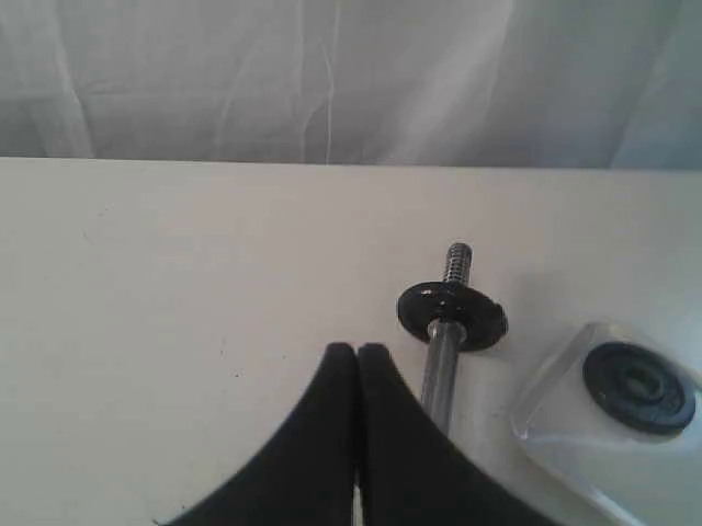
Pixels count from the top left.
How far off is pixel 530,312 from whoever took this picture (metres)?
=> 0.550 metres.
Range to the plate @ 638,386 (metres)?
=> 0.480 metres.
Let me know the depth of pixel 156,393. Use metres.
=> 0.427 metres.
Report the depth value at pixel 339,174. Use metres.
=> 0.709 metres.
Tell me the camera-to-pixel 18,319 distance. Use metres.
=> 0.467 metres.
